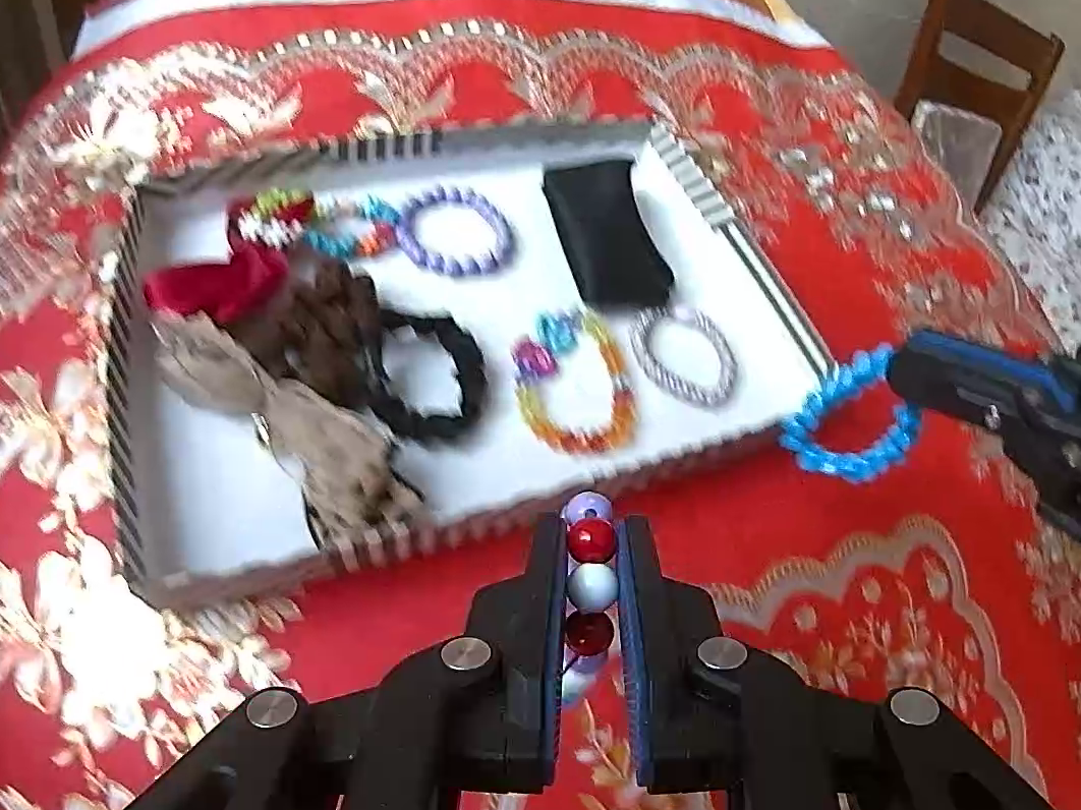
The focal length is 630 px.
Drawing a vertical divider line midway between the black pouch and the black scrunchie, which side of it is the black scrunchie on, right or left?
left
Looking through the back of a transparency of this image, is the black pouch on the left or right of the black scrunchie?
left
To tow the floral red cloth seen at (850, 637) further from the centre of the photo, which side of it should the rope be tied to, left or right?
right
